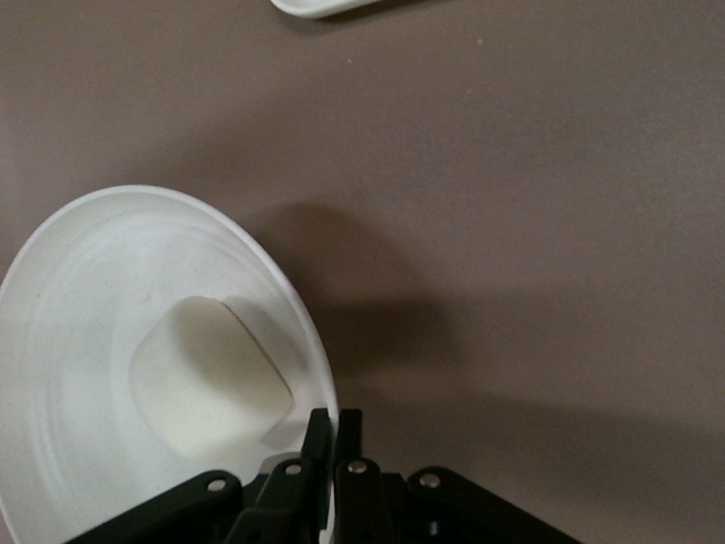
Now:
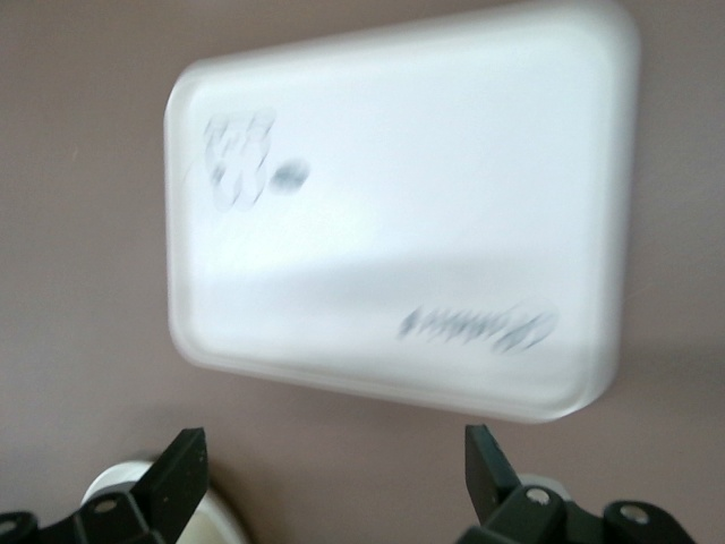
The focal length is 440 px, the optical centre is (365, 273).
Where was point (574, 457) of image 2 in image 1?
out of view
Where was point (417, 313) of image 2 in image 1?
out of view
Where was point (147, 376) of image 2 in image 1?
[219, 106]
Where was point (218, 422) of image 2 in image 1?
[332, 139]
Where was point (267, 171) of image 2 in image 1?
out of view
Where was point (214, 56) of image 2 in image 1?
out of view
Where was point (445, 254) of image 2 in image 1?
out of view
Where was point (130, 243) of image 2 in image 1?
out of view
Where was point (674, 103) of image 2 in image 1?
out of view
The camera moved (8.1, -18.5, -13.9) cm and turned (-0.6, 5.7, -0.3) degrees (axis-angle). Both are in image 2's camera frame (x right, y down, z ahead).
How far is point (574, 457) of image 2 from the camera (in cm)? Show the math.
Same point in image 1: out of view, so can't triangulate
Depth ≈ 25.1 cm
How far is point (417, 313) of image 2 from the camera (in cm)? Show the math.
Same point in image 1: out of view, so can't triangulate
Depth ≈ 27.4 cm
